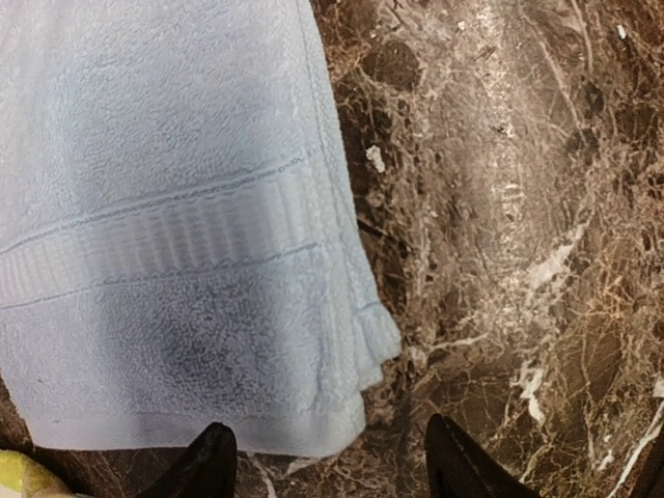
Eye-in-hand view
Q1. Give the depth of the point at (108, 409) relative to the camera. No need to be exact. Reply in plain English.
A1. The point at (108, 409) lies at roughly 11 centimeters from the camera.

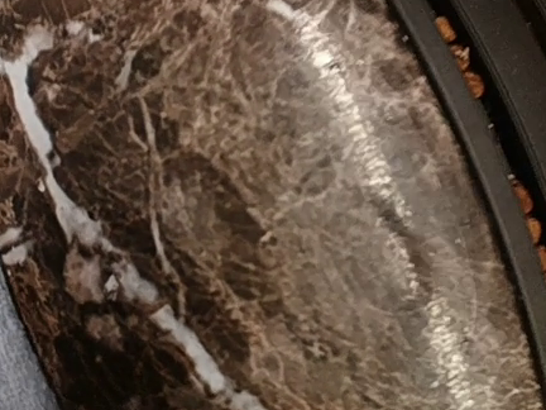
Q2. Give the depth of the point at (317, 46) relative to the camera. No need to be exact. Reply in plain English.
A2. The point at (317, 46) lies at roughly 10 centimeters from the camera.

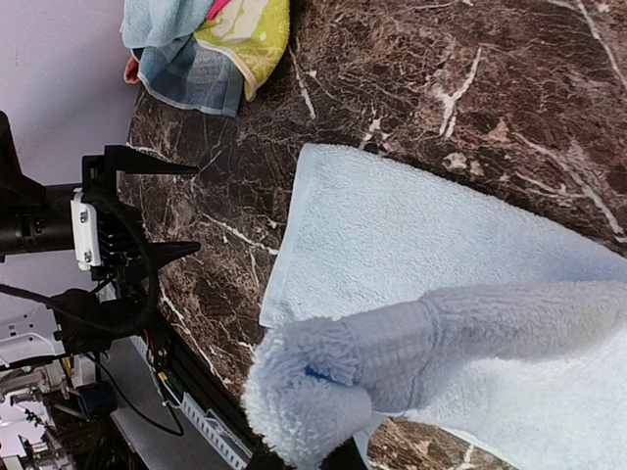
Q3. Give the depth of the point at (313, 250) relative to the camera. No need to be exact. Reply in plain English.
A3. The point at (313, 250) lies at roughly 27 centimeters from the camera.

